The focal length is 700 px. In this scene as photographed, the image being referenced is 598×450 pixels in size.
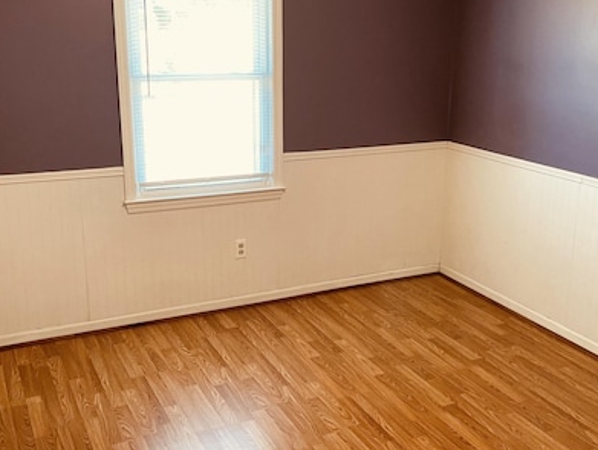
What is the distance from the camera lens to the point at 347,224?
4.62 meters

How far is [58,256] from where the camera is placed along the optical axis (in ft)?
12.7

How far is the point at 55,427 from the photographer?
3.08 meters

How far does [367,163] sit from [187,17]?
147 centimetres

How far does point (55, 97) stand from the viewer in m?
3.69

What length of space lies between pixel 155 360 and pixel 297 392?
32.8 inches

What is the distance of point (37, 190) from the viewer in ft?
12.3

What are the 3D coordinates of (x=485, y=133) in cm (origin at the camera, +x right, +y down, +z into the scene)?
(121, -59, 445)

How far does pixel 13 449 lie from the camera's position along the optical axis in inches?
115

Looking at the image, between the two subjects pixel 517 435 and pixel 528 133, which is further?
pixel 528 133

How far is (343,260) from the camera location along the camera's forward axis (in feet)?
15.3

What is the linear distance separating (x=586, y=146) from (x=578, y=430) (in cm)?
151

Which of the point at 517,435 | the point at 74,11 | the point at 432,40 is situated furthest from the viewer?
the point at 432,40

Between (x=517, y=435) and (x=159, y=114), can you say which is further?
(x=159, y=114)

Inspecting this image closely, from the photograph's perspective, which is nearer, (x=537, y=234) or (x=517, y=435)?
(x=517, y=435)

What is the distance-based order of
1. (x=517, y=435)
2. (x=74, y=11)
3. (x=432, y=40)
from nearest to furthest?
(x=517, y=435) → (x=74, y=11) → (x=432, y=40)

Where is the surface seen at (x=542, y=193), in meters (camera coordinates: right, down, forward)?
(1.42, -0.18, 4.02)

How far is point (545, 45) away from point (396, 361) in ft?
6.44

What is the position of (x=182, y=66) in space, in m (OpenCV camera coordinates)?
(-0.65, -0.89, 3.95)

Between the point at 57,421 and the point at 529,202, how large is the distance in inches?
111

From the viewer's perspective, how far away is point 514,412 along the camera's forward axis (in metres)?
3.19

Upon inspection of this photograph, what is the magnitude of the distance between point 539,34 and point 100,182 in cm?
261

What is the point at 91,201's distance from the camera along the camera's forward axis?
389 centimetres
